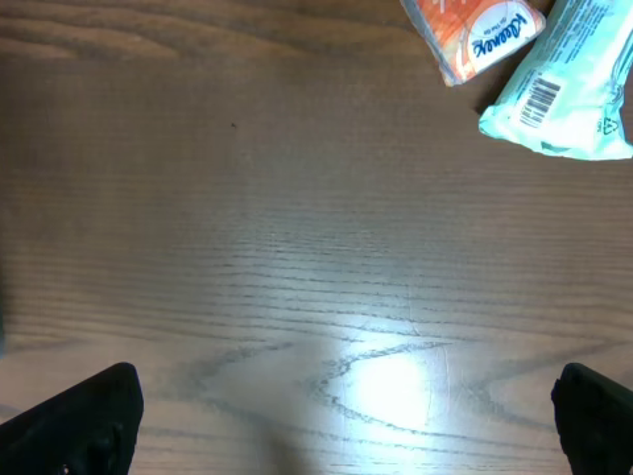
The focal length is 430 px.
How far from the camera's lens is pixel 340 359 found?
29.2cm

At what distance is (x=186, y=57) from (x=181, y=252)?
119 millimetres

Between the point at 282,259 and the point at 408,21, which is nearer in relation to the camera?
the point at 408,21

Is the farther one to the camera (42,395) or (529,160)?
(42,395)

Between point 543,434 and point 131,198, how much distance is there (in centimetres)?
32.5

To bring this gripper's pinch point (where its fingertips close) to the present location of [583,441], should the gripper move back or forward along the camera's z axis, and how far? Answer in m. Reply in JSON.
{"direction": "back", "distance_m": 0.018}

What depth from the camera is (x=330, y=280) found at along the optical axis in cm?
27.9

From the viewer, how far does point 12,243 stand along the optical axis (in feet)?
0.951

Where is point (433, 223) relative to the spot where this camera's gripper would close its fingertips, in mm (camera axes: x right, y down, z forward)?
(68, -43, 169)

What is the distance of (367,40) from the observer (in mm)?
242

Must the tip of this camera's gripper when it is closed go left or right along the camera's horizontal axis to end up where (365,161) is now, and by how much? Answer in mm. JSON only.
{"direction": "right", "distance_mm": 25}

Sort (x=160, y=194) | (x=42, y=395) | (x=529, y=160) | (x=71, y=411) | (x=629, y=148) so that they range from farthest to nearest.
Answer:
(x=42, y=395)
(x=160, y=194)
(x=529, y=160)
(x=629, y=148)
(x=71, y=411)

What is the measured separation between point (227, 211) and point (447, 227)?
0.454 feet

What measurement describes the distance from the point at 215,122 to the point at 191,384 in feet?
0.592

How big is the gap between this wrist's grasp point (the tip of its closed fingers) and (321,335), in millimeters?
197

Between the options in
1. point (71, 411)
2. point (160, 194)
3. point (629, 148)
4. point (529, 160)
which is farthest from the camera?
point (160, 194)

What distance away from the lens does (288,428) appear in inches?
12.17

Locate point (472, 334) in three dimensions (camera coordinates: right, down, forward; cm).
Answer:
(10.5, 6.5, 28.0)

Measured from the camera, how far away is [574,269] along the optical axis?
26.4 cm

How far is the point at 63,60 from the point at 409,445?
336 mm

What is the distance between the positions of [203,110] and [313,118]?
6.5 cm

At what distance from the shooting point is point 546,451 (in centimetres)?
29.8

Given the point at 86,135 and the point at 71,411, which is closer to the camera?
the point at 71,411

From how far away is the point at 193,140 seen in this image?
26.4 centimetres

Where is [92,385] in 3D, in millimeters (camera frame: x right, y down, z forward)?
(-44, 29, 86)

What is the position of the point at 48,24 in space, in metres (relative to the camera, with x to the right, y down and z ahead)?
(-0.154, -0.123, 0.254)

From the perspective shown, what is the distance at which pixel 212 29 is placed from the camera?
0.247m
